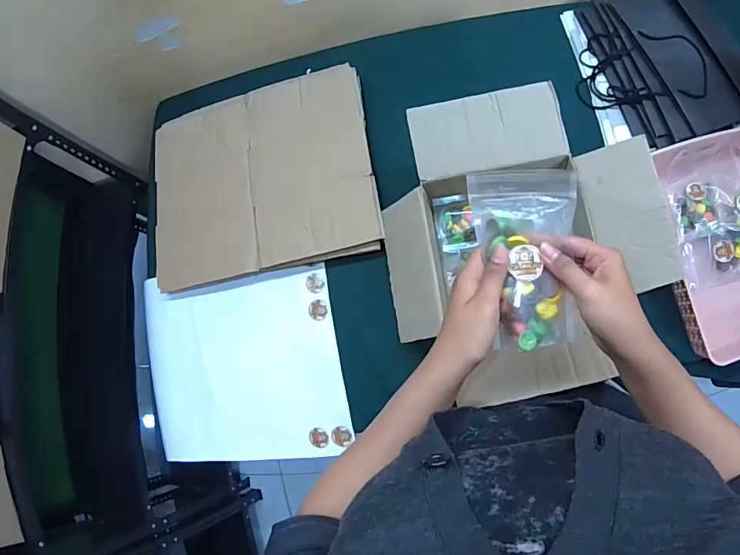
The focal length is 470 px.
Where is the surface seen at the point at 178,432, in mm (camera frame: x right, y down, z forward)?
(-336, 266, 734)

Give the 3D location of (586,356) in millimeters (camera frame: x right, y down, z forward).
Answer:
(233, 92, 476)

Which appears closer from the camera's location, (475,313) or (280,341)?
(475,313)

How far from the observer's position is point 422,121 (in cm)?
59.0

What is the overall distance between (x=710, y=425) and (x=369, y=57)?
0.736m

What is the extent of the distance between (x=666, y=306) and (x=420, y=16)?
62.3 cm

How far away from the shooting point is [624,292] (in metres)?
0.360

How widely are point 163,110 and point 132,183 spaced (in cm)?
35.4

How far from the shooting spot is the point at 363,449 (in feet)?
1.404

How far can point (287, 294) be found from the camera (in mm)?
726

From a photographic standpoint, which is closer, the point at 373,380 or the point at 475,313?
the point at 475,313

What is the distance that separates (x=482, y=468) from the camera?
1.010ft

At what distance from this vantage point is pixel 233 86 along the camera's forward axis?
802mm

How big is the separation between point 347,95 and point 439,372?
0.489 m

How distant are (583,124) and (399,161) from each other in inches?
11.77

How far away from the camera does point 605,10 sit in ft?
2.101

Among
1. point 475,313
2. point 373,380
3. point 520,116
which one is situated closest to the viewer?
point 475,313

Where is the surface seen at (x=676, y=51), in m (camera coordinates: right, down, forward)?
(0.490, -0.367, 0.587)

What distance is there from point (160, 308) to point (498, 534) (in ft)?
2.245

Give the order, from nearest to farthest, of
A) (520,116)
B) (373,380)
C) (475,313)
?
(475,313), (520,116), (373,380)

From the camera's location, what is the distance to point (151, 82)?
791 mm

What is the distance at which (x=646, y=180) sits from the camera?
48.7 cm

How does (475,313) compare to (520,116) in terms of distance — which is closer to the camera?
(475,313)
